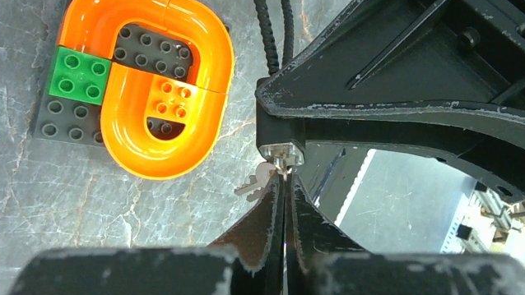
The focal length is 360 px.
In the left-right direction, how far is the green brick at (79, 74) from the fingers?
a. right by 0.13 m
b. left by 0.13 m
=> b.
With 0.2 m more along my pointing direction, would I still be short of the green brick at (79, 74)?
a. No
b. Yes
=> a.
